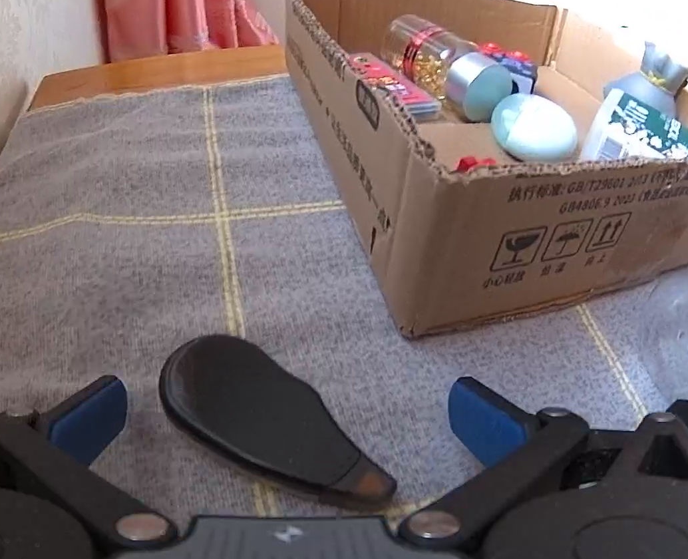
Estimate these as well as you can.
Prompt: distance camera point (276, 440)
In centimetres, please. Digits only.
Response: 13.8

Prompt: How much distance separates the camera from point (389, 259), in centimetres? Digits only.
Response: 19.0

Prompt: Camera distance of point (116, 268), in centimetres? Digits only.
Response: 19.8

Prompt: What is the Euclidean distance between point (467, 324) and point (276, 440), in centimetres? Digits only.
Response: 9.9

